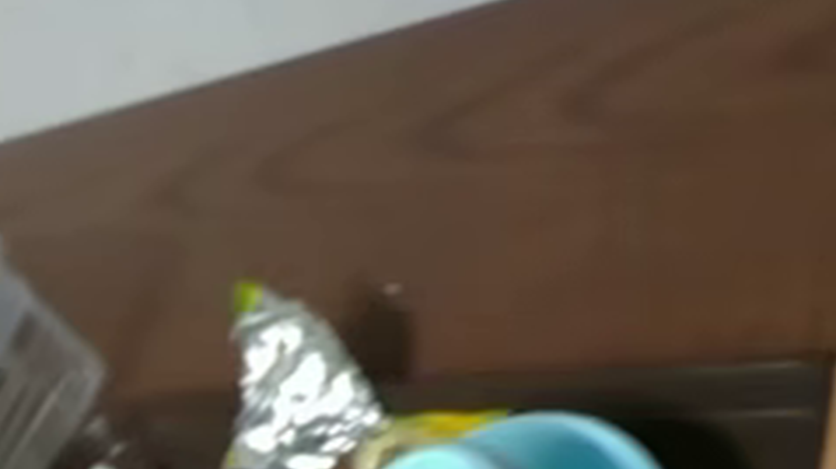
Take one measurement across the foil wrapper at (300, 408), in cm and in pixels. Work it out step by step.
Real size ≈ 6.4 cm
Edges: (241, 404), (388, 415)
Apparent size = √((388 - 241)² + (415 - 404)²) = 147 px
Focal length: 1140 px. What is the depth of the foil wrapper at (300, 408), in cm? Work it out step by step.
Distance = focal length × real size / apparent size = 1140 × 6.4 / 147 = 49.6 cm
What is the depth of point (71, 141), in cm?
81.3
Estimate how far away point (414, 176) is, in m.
0.584
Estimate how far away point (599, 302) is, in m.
0.464
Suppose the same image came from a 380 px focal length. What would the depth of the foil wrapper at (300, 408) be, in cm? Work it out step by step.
Distance = focal length × real size / apparent size = 380 × 6.4 / 147 = 16.5 cm
